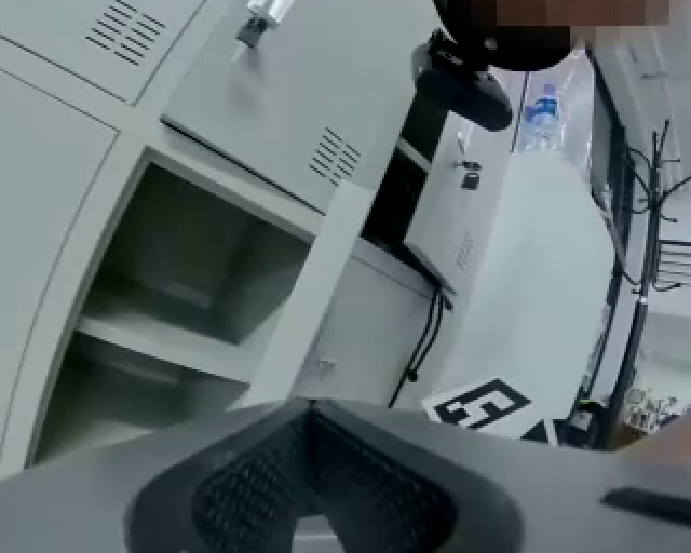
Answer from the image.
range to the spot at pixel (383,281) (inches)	19.1
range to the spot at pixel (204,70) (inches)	11.1
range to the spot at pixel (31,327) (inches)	9.4
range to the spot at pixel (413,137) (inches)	22.9
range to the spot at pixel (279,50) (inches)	12.9
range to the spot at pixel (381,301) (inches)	19.3
